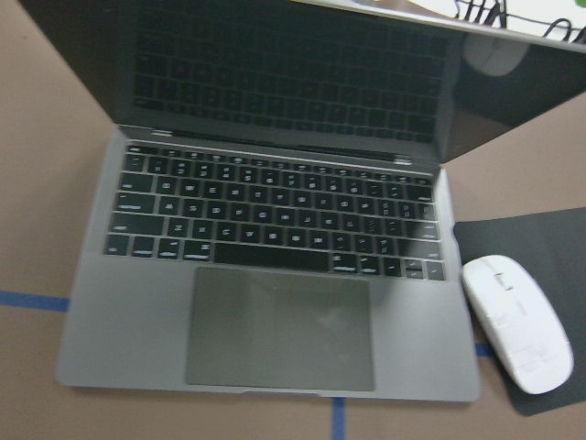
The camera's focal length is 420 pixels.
Depth-wise, of the spot at pixel [436, 356] and the spot at pixel [442, 87], the nearer is the spot at pixel [442, 87].
Depth-wise, of the spot at pixel [497, 29] and the spot at pixel [521, 285], the nearer is the spot at pixel [497, 29].
Depth-wise, of the spot at pixel [320, 100] and the spot at pixel [47, 130], the nearer is the spot at pixel [320, 100].
